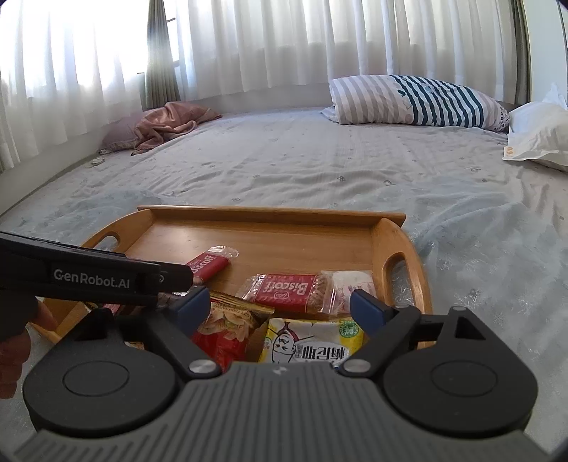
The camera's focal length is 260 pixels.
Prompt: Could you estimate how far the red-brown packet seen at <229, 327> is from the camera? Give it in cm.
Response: 15.6 cm.

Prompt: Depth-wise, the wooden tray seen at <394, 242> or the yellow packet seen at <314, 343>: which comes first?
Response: The yellow packet.

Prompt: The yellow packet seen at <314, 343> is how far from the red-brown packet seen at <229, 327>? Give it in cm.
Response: 5.6 cm.

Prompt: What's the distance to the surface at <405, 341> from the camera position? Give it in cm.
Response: 7.0 cm.

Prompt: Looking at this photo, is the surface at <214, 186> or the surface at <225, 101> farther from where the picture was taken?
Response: The surface at <225, 101>.

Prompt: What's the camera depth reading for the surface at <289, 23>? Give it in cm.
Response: 120.2 cm.

